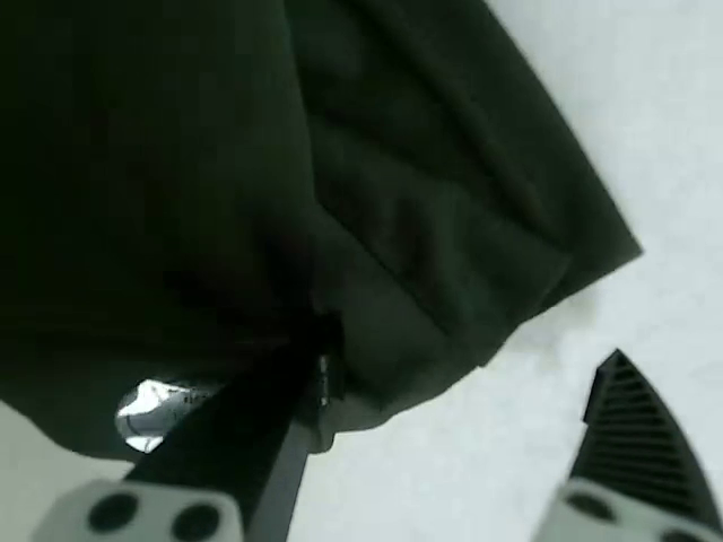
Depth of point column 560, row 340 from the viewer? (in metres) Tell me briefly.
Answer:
The camera is separated from point column 560, row 340 by 0.135 metres.
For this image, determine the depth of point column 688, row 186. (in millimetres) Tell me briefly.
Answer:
In this image, the depth of point column 688, row 186 is roughly 116 millimetres.
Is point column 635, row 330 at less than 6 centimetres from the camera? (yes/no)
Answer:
no
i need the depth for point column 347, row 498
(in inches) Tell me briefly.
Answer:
Looking through the camera, point column 347, row 498 is about 6.5 inches away.
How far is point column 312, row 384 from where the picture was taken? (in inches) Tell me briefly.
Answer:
Point column 312, row 384 appears at a camera distance of 4.5 inches.
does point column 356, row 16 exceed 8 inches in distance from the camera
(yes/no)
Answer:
no
